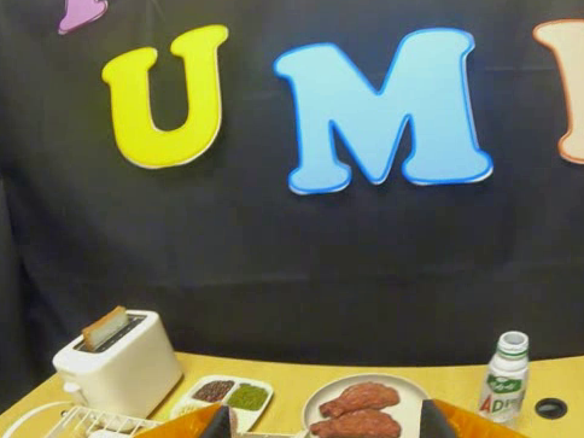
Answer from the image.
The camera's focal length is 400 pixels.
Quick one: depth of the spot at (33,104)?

882 mm.

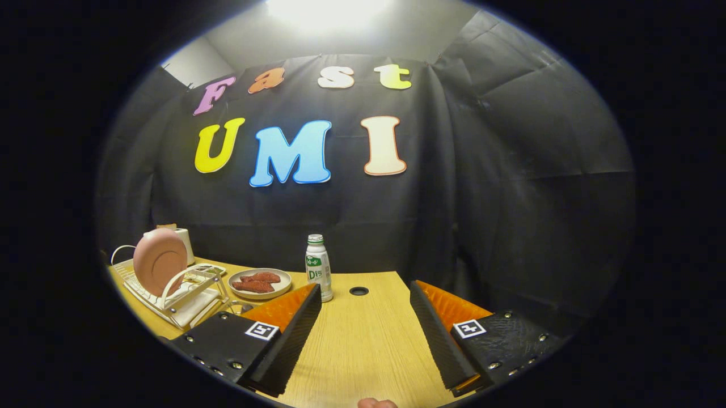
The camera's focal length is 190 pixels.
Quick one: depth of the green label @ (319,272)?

402 mm.

